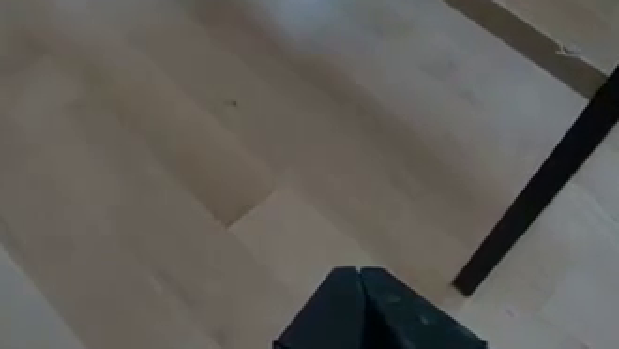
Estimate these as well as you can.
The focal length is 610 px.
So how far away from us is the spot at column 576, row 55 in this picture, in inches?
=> 7.8 inches
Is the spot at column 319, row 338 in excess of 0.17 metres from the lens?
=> Nope
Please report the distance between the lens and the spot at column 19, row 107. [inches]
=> 13.0 inches
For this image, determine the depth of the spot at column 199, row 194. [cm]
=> 31.6 centimetres
